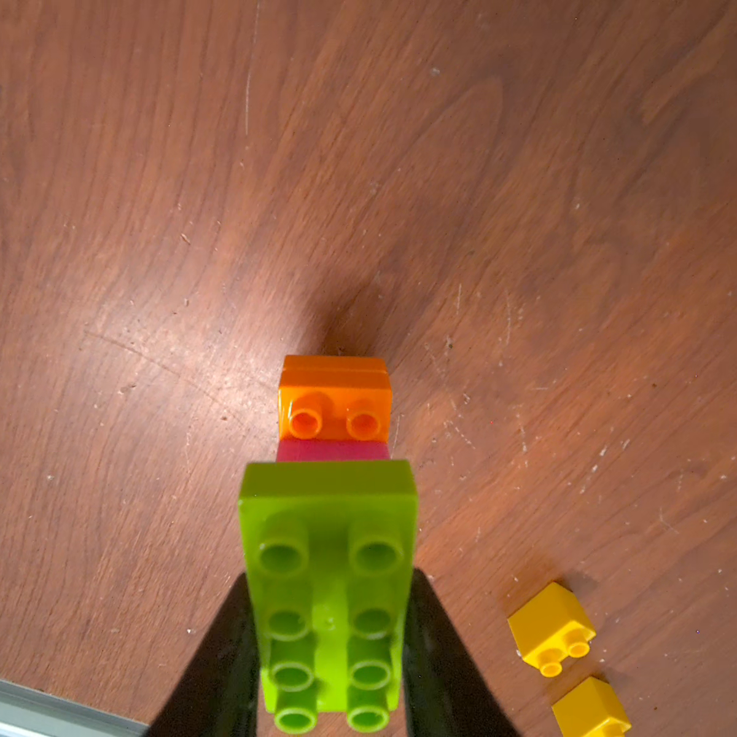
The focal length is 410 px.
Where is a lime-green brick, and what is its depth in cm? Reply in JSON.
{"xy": [328, 518], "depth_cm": 7.4}
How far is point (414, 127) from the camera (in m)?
0.126
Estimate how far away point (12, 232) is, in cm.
13.8
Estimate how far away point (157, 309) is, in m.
0.148
